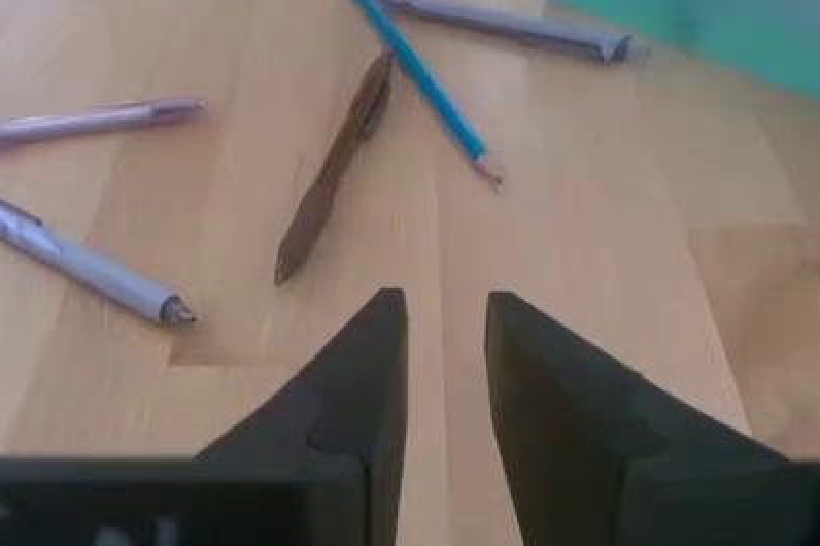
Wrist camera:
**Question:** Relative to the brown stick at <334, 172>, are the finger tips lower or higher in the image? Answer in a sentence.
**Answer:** In the image, the finger tips appear lower than the brown stick at <334, 172>.

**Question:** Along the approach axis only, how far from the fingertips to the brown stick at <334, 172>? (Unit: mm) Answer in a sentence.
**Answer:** The forward offset of the brown stick at <334, 172> from the gripper's fingertips along the approach axis is 174mm.

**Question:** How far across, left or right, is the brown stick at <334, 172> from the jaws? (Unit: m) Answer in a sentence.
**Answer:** The lateral move that lines the hand up with the brown stick at <334, 172> is 0.034m left.

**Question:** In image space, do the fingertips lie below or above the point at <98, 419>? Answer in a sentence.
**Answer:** In the photo, the fingertips are above the point at <98, 419>.

